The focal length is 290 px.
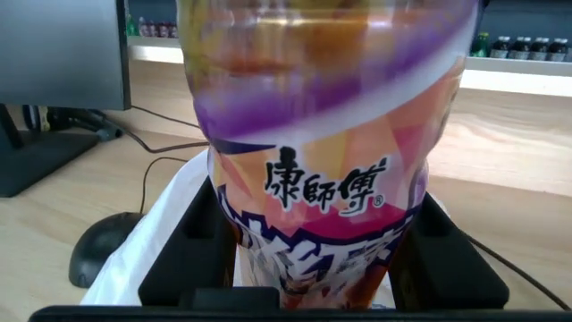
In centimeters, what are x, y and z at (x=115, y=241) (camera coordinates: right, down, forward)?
(-15.8, 7.3, 27.4)

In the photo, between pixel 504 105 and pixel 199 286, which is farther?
pixel 504 105

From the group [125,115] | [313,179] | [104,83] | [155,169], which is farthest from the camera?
[125,115]

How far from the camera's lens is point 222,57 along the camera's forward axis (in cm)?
5.6

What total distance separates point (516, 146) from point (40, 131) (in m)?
0.76

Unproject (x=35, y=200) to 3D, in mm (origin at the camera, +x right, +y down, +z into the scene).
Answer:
(-312, 47, 368)

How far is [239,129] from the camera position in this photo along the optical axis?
0.06 metres

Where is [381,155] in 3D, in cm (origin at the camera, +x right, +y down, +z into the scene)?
(2.0, -0.2, 6.2)

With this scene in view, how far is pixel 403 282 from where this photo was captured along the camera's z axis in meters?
0.09

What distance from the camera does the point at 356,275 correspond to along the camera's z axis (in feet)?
0.27

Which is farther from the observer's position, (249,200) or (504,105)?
(504,105)

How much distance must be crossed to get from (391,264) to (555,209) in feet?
1.43

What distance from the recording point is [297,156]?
0.06m

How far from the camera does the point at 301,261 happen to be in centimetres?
7.6

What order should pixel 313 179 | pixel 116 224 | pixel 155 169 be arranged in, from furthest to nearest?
pixel 155 169, pixel 116 224, pixel 313 179

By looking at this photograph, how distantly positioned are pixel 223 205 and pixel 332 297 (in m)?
0.04

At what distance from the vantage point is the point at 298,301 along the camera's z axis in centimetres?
8.7

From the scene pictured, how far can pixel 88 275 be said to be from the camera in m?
0.26

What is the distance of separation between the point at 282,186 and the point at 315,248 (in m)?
0.02

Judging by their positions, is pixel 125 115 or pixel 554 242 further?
pixel 125 115

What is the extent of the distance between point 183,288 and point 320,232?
0.112ft

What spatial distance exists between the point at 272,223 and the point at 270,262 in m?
0.01

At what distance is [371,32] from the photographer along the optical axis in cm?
5.0
